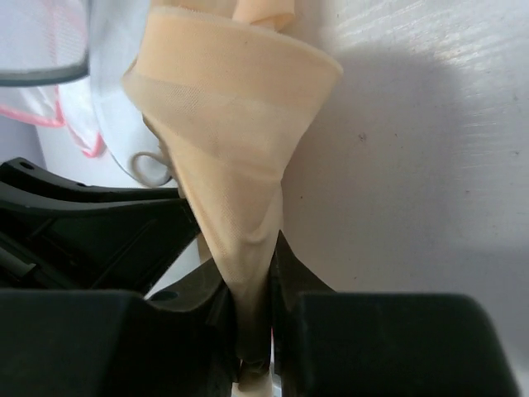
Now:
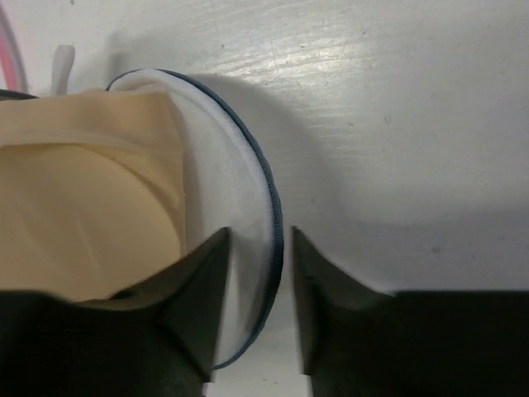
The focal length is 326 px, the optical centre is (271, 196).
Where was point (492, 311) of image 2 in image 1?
on the gripper
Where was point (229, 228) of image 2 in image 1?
moved
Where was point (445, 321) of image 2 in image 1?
on the gripper
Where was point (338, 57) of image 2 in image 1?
out of view
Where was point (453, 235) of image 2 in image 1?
[373, 115]
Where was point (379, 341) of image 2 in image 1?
on the gripper
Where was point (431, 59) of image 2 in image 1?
out of view
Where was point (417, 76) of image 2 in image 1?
out of view
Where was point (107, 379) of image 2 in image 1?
on the gripper
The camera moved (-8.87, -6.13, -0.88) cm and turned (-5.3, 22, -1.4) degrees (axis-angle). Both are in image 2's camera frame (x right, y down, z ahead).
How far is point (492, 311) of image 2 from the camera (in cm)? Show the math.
Same point in image 1: it moves with the camera, so can't triangulate
Estimated depth ~ 3.2 cm
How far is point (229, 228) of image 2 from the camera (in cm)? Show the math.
Same point in image 1: it moved, so can't triangulate
Estimated depth ~ 14.4 cm
